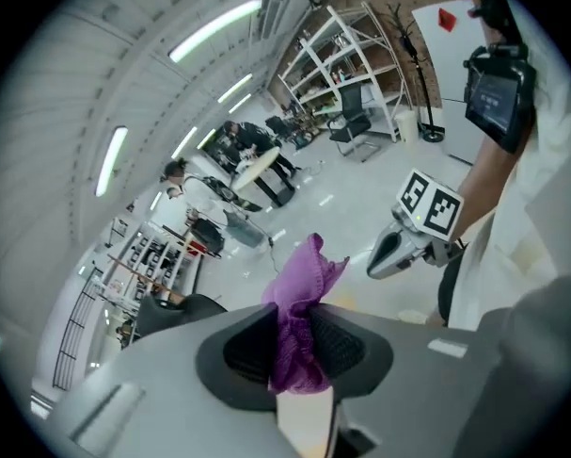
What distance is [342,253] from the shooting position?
1270 millimetres

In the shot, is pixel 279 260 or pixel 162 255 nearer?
pixel 279 260

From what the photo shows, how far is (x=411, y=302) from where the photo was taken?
2.283 ft

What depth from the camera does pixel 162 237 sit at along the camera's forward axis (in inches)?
119.39

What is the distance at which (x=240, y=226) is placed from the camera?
172.1cm

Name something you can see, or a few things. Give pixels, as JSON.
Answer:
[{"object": "cloth", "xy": [303, 292]}]

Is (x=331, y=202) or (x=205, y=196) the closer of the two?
(x=205, y=196)

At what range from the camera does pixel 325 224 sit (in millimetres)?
1614

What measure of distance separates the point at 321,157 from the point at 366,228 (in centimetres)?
197.1

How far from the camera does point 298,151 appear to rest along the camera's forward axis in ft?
11.96

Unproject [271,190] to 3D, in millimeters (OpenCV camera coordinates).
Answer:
(-249, -670, 2443)

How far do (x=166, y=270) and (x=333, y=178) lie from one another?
12.982 feet

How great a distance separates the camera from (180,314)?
39.5 cm

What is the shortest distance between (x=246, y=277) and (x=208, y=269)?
1609 mm

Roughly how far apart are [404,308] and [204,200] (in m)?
1.98

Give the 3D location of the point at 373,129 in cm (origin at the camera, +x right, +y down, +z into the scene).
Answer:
(143.6, -165.0, 182.5)

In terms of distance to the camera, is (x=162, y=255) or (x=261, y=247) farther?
(x=162, y=255)

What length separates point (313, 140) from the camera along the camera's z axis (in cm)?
347.3
